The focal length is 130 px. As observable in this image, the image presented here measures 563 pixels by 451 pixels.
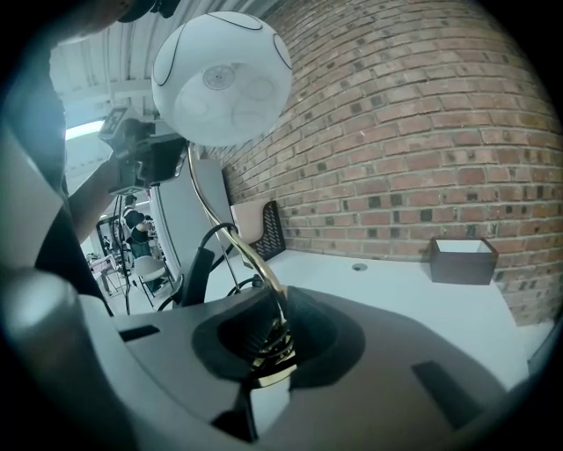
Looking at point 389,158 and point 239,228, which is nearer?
point 389,158

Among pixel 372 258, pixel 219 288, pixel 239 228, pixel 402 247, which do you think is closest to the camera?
pixel 402 247

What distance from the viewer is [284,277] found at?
0.510 meters

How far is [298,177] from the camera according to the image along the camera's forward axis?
1.995 feet

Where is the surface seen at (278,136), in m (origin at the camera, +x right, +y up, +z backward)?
(-0.015, 0.445, -0.611)

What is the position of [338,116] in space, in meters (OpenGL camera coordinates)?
(0.215, 0.405, -0.400)

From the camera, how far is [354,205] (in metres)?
0.471

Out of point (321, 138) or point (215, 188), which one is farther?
point (215, 188)

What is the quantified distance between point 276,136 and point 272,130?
0.052m

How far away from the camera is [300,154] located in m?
0.565

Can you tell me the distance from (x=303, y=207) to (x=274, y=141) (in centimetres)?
38.8

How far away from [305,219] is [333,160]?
0.981 ft

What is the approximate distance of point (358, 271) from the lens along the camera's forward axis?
0.420 m

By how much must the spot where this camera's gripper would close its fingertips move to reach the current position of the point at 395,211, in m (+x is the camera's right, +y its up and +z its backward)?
(0.398, 0.094, -0.267)

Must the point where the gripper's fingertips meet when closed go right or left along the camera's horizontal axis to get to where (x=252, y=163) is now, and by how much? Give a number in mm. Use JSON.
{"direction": "left", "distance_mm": 184}

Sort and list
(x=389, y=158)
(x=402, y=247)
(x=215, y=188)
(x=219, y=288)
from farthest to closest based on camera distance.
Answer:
(x=215, y=188), (x=219, y=288), (x=402, y=247), (x=389, y=158)

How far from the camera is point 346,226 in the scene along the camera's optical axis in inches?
20.28

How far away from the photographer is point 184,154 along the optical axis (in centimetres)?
19.9

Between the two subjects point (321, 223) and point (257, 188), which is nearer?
point (321, 223)

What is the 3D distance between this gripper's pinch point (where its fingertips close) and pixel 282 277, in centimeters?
43.9

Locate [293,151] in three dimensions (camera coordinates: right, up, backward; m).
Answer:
(0.057, 0.345, -0.583)

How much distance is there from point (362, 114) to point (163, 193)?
1.110 m

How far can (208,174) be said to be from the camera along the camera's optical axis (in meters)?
0.903

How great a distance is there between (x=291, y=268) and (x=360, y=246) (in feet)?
1.005

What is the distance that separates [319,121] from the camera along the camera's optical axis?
45.4 centimetres

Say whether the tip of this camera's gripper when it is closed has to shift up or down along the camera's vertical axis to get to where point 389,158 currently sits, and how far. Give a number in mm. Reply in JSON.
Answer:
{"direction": "up", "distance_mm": 269}

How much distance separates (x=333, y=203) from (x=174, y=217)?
3.080ft
